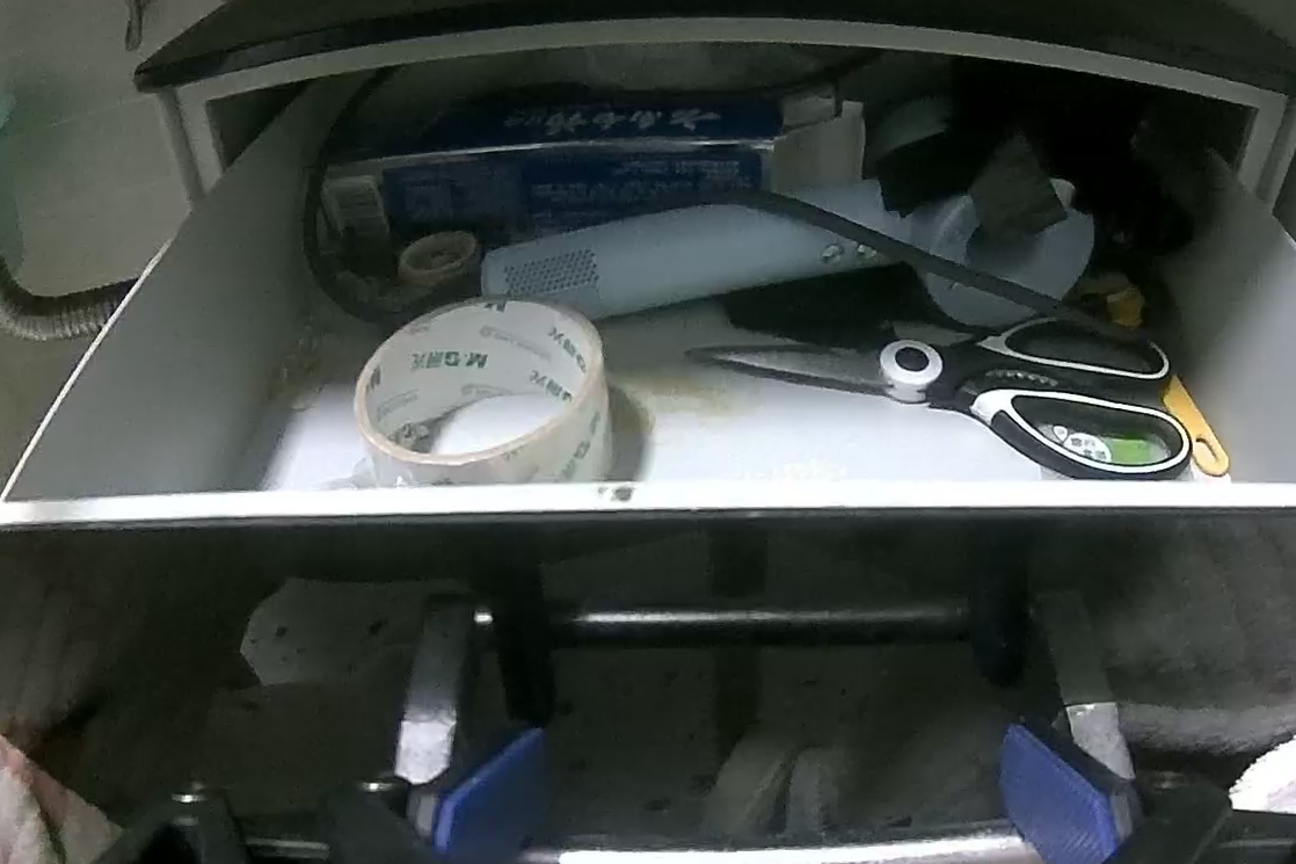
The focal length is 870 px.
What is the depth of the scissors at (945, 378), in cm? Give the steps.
True span ≈ 19.0 cm
Edges: (741, 346), (1172, 415)
Span in pixels = √((1172 - 741)² + (415 - 346)²) = 436 px
Depth = focal length × true span / span in pixels = 870 × 19.0 / 436 = 37.9 cm
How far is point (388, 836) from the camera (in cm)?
7.8
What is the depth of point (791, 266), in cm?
36.7
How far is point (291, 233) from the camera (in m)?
0.343
